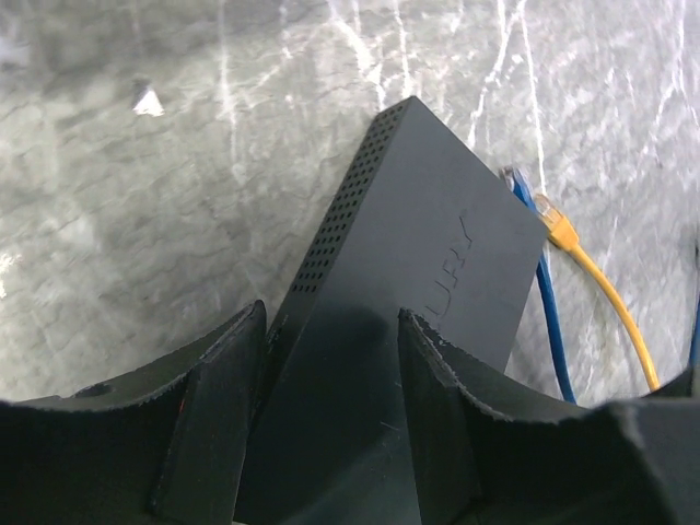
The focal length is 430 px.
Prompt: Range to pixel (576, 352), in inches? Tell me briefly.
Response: Its depth is about 10.3 inches.

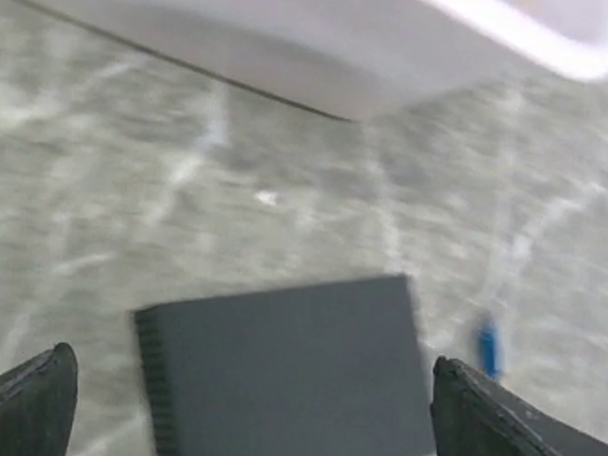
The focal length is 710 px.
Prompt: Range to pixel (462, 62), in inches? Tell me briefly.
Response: Its depth is about 12.4 inches.

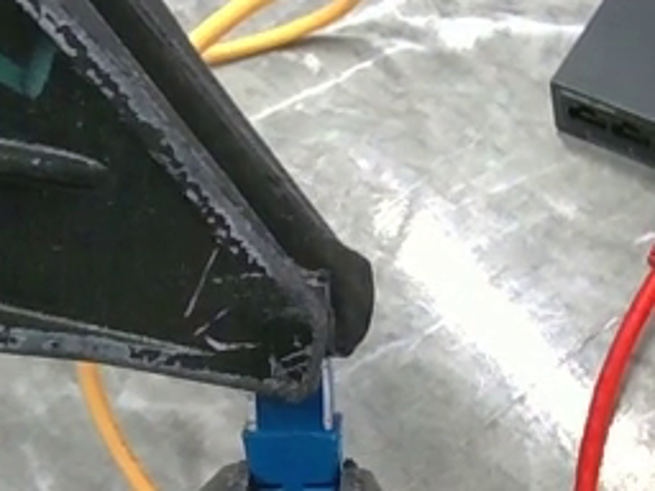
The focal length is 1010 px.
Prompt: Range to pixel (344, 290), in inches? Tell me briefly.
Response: Its depth is about 5.6 inches.

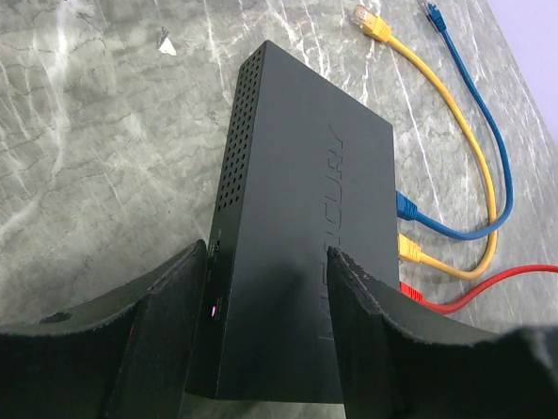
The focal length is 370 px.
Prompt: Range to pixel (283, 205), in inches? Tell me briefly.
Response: Its depth is about 6.2 inches.

